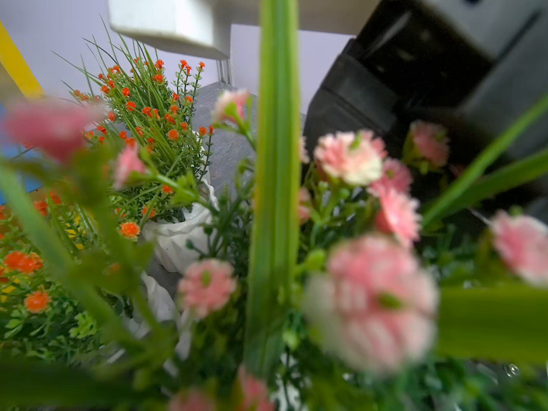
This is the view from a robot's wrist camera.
Question: ok so the point at column 114, row 17 and the point at column 283, row 197, which one is further away from the camera in this shot
Answer: the point at column 114, row 17

Question: Which of the point at column 41, row 49 and the point at column 122, row 88 is at the front, depth-wise?
Answer: the point at column 122, row 88

Question: how far the point at column 29, row 52 from the point at column 114, row 17
Answer: about 56.3 centimetres

Question: Determine whether the point at column 185, row 150 or the point at column 29, row 52 is closer to the camera.
Answer: the point at column 185, row 150

Question: Work out how far the point at column 439, row 386 is from the camera's viewpoint.
Answer: about 5.4 centimetres

